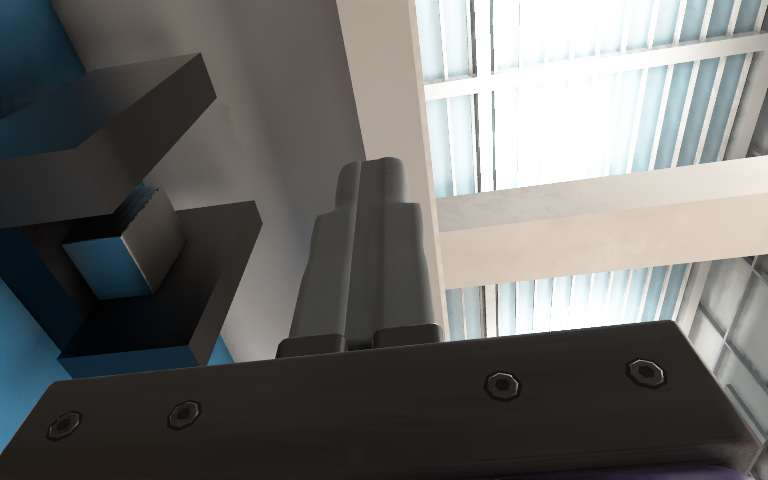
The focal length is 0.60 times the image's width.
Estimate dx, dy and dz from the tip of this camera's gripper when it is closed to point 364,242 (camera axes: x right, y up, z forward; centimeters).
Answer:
(-0.3, -1.5, -4.4)

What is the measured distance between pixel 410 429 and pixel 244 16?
1.513 ft

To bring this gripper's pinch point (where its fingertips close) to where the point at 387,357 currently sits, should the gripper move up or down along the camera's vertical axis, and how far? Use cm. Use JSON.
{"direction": "down", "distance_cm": 3.1}

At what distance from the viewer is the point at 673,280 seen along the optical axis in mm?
2813

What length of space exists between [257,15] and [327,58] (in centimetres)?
7.3

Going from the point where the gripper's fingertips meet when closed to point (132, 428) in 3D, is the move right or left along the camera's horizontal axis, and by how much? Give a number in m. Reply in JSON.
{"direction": "left", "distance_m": 0.032}

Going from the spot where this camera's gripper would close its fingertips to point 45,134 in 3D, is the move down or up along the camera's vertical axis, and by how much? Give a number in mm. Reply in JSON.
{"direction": "up", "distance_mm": 47}

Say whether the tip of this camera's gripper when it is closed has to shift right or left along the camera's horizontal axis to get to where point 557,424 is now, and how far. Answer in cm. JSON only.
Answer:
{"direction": "right", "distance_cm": 2.2}

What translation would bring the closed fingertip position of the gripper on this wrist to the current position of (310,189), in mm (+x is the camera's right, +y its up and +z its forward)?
(-83, 44, 386)

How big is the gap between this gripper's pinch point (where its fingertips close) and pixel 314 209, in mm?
411

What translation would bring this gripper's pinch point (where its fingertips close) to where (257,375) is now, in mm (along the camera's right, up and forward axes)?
(-16, -34, -85)

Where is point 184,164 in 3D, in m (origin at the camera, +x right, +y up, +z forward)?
(-0.223, 0.084, 0.522)

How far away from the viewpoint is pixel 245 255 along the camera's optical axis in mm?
448

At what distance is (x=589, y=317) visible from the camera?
117.95 inches

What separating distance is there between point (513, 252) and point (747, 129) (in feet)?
6.222

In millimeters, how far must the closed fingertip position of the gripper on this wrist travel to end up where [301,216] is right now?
419

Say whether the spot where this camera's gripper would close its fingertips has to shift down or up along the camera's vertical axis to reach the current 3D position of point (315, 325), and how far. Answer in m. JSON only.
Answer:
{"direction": "down", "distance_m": 0.030}

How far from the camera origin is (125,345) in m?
0.337

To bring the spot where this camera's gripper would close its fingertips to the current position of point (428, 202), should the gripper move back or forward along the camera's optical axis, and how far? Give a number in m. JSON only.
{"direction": "forward", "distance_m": 0.187}

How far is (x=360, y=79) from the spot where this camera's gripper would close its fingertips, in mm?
161
